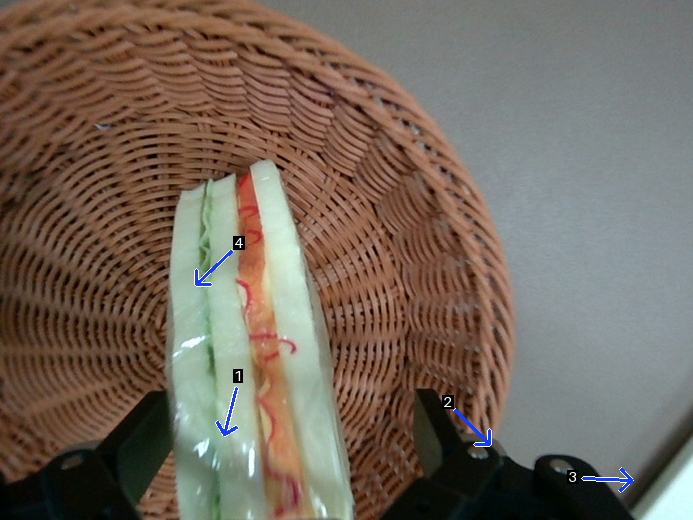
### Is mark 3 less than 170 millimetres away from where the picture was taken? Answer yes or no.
no

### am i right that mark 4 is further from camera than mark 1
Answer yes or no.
yes

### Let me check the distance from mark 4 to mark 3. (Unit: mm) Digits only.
302

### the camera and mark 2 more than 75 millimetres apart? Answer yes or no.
yes

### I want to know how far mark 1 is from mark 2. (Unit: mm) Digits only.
77

